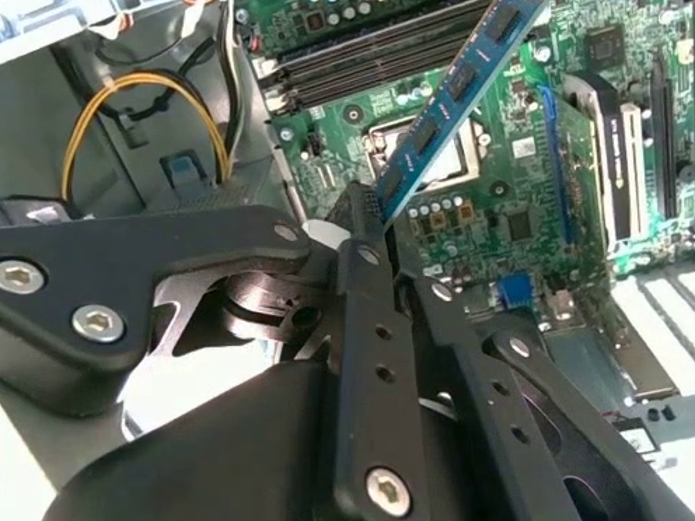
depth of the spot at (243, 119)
13.2 in
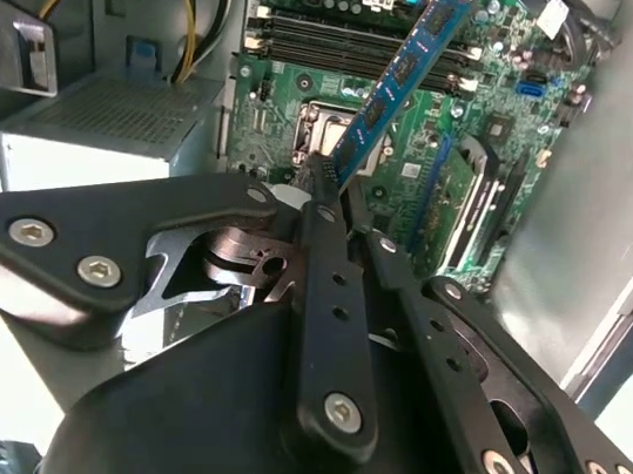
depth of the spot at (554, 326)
13.1 in
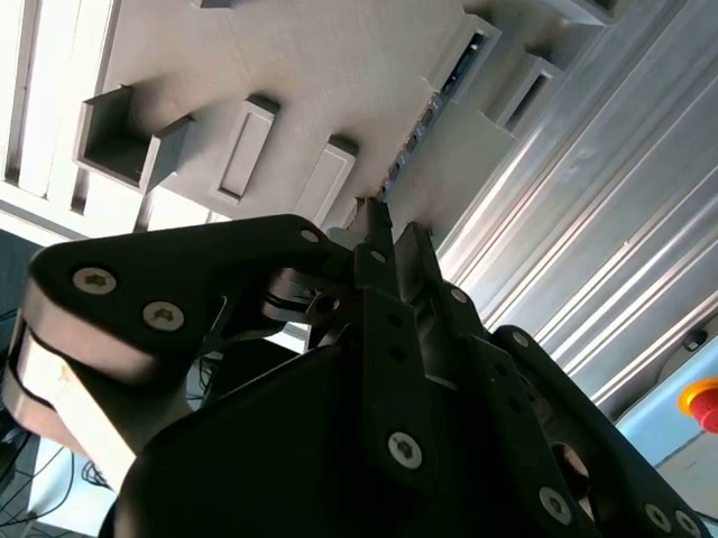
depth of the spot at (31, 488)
65.8 in
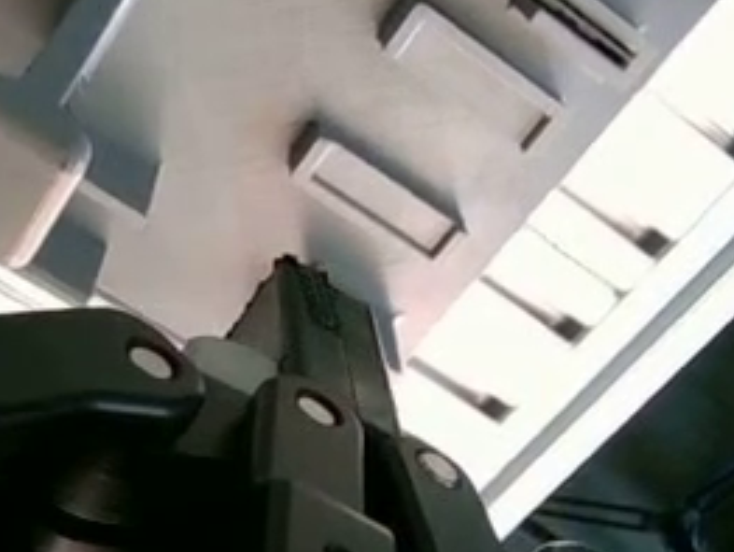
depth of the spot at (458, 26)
13.2 in
